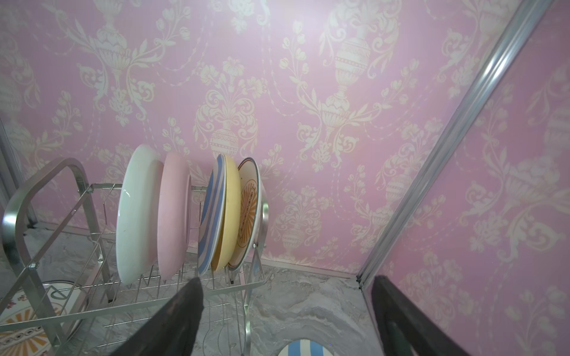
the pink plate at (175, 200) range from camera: 10.8 inches
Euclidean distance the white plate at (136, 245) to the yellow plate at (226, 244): 4.4 inches
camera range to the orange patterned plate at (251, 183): 14.0 inches
